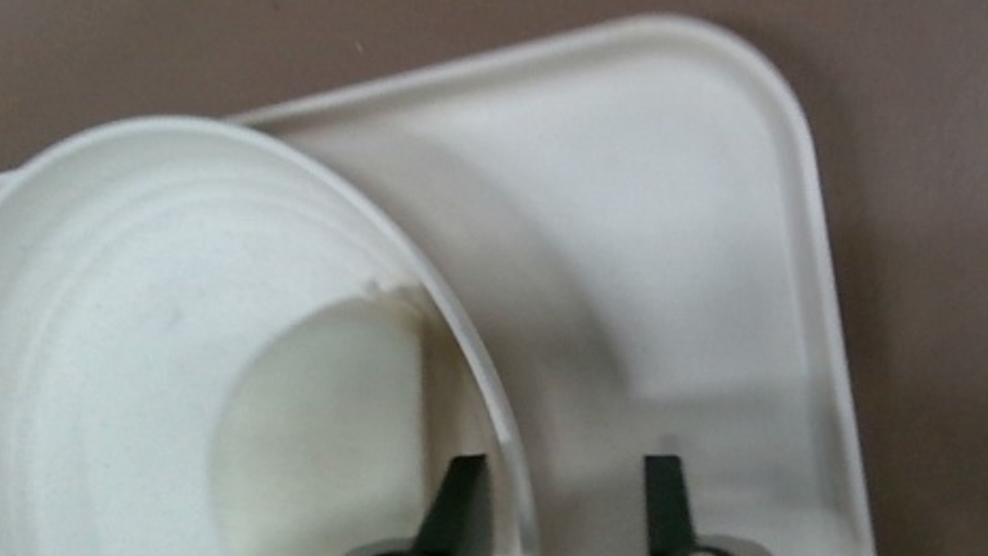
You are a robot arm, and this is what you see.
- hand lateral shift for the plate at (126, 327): Left: 4.6 in
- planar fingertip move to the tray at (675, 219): Right: 0.9 in, then up: 2.1 in
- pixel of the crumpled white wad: Not in this picture
